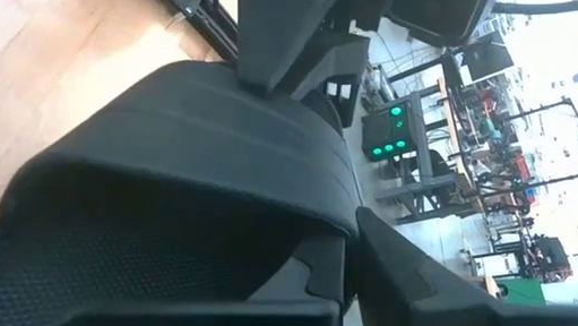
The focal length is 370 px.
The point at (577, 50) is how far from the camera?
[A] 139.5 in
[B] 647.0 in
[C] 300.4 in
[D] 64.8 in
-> A
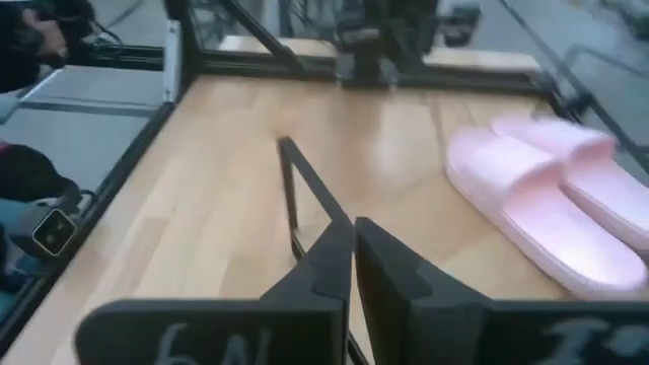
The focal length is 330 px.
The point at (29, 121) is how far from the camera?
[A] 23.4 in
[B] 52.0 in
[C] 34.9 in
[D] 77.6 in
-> D
